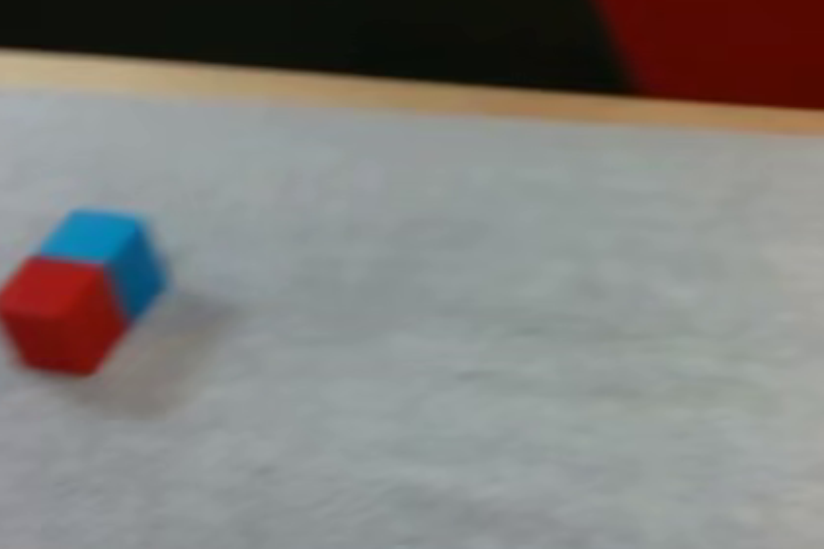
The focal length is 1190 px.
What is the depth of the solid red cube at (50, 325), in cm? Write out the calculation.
True span: about 5.8 cm
Edges: (19, 357), (105, 271)
Span in pixels = sqrt((105 - 19)^2 + (357 - 271)^2) = 122 px
Depth = focal length * true span / span in pixels = 1190 * 5.8 / 122 = 56.6 cm
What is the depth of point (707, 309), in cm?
58.8
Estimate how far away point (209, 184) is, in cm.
69.2
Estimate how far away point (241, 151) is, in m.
0.716
